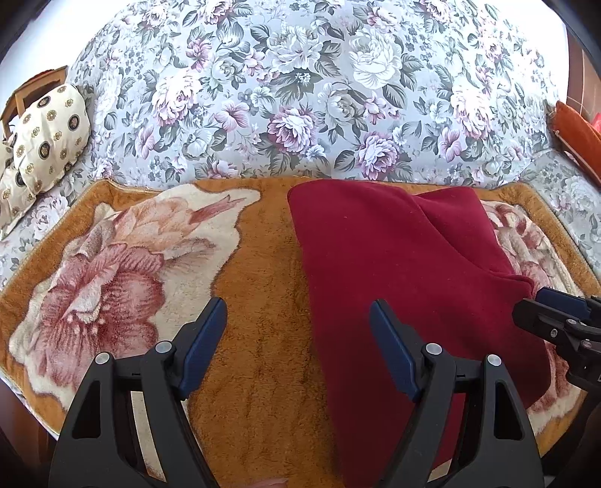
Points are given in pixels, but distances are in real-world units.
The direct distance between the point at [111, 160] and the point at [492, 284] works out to sixty-six centimetres.
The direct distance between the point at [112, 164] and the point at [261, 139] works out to thirty-six centimetres.
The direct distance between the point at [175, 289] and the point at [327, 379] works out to eighteen centimetres.
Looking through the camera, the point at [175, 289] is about twenty-two centimetres away.
